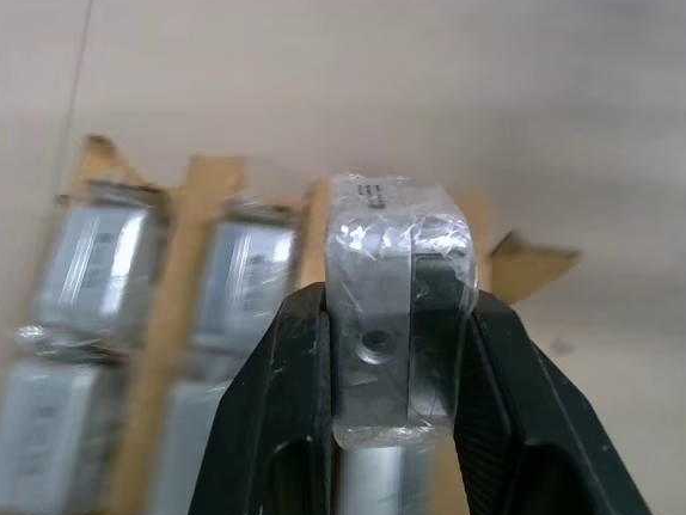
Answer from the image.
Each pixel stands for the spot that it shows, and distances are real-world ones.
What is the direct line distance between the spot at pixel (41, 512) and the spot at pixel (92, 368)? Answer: 3.8 cm
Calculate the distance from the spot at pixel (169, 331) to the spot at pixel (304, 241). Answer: 5.0 cm
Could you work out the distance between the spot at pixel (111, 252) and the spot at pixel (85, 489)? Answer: 6.9 cm
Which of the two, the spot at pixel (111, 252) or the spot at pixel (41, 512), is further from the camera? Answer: The spot at pixel (111, 252)
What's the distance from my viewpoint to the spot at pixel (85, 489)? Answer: 12.8 cm
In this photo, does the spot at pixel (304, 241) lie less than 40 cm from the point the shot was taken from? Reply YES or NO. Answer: YES
